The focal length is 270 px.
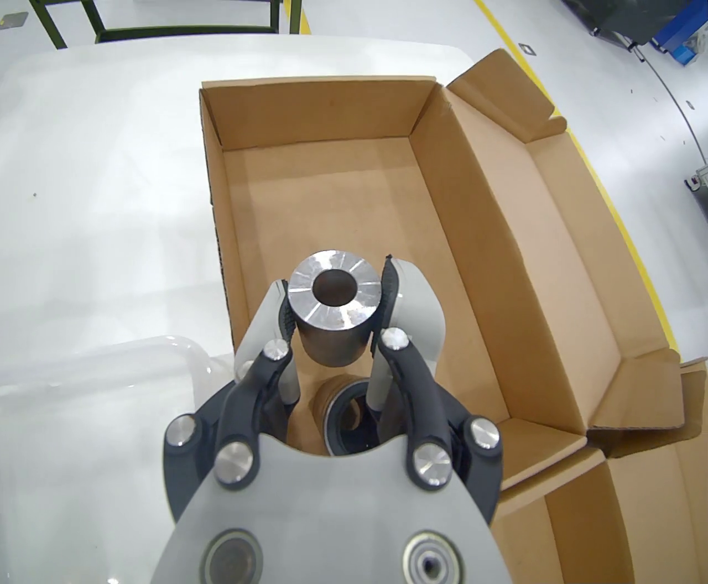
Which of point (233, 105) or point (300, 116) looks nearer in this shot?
point (233, 105)

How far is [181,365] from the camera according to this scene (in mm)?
199

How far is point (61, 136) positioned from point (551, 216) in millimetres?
530

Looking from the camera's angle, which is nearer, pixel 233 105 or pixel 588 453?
pixel 588 453

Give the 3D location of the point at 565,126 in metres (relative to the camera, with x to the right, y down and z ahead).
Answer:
(0.303, -0.212, 0.336)

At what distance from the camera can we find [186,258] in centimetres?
22.3

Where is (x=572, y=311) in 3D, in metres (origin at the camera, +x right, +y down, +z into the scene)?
(0.201, 0.026, 0.222)

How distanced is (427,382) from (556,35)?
296.7 cm

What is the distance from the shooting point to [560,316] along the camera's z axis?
0.197 metres

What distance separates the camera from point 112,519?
6.43 inches

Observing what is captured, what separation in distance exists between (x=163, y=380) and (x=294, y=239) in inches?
5.91

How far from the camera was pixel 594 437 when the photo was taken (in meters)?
0.166

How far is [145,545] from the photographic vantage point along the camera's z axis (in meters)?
0.163

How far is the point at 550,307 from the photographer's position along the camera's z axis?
0.193 meters

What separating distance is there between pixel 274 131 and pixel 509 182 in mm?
227

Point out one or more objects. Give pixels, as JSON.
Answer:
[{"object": "round central bore", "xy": [335, 287]}]

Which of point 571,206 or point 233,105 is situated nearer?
point 233,105

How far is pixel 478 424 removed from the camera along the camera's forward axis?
0.070 meters
